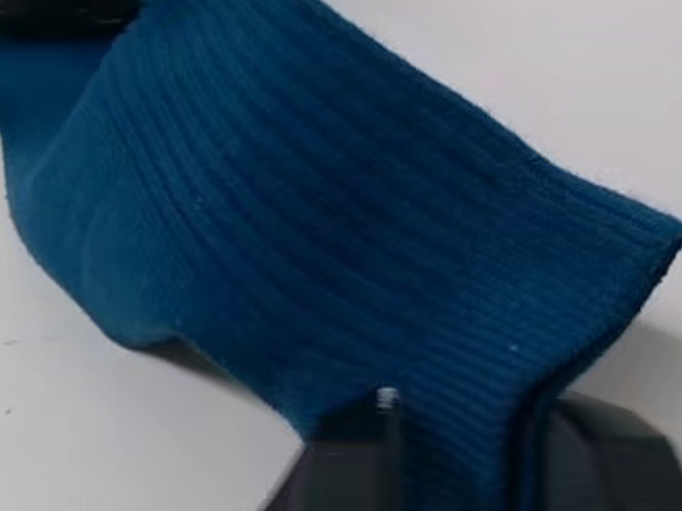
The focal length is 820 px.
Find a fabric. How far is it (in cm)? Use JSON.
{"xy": [244, 185], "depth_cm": 11.6}
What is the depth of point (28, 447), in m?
0.135
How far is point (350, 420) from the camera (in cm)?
8.7
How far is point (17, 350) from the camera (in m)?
0.147
